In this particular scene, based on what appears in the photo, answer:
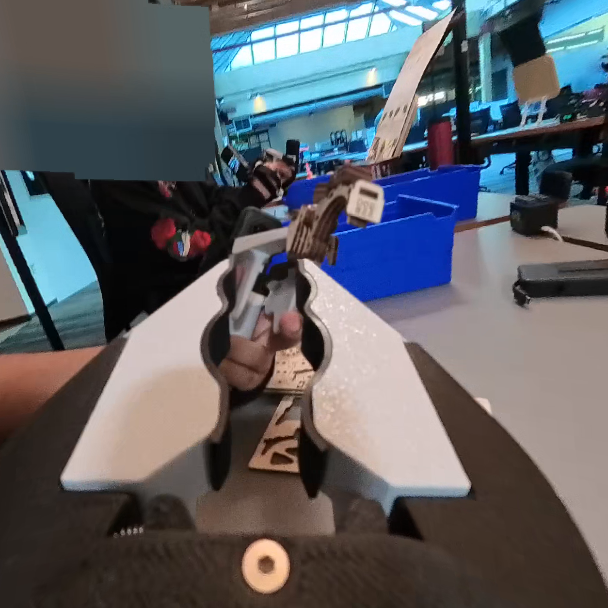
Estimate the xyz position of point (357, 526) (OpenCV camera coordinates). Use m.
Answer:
(0.007, 0.033, 0.059)

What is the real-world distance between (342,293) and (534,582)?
0.07 meters

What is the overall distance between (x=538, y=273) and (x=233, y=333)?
36.4cm

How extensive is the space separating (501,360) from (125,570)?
1.209 feet

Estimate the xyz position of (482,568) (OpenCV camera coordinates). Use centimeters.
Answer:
(2.4, 3.6, 5.7)

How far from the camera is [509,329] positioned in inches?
16.15

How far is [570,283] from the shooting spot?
44.3 cm

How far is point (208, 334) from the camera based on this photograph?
3.73 inches

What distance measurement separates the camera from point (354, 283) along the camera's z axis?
20.84 inches

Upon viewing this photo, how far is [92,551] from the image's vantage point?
49 millimetres

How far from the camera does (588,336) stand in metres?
0.37

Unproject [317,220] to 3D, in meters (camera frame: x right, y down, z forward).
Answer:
(0.007, -0.046, 0.215)

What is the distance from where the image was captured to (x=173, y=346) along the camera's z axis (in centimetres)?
8.9

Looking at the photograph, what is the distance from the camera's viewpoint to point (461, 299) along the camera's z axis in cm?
49.8

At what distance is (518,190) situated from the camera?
3115 millimetres

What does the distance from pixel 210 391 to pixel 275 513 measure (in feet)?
0.67
